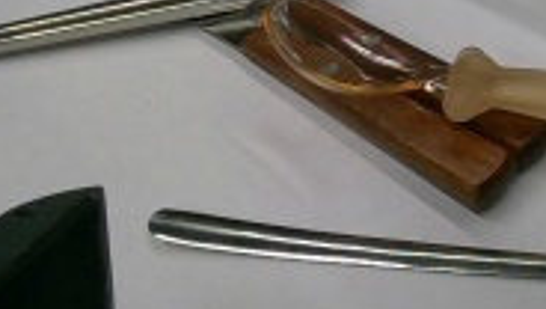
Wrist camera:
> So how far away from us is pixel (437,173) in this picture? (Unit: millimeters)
156 millimetres
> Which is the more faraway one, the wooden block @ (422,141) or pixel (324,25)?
pixel (324,25)
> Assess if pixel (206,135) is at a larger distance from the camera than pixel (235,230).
yes
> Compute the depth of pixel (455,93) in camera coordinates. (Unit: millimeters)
155 millimetres
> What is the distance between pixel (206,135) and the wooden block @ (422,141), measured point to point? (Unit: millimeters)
66 millimetres
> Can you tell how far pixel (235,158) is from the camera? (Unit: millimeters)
184 millimetres
